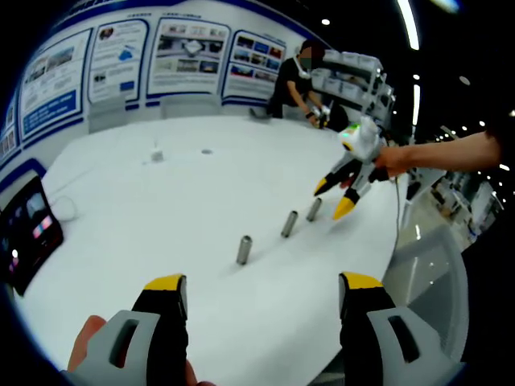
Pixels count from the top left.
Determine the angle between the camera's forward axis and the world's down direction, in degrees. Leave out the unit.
56
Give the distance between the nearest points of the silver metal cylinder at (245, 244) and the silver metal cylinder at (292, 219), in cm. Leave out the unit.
8.7
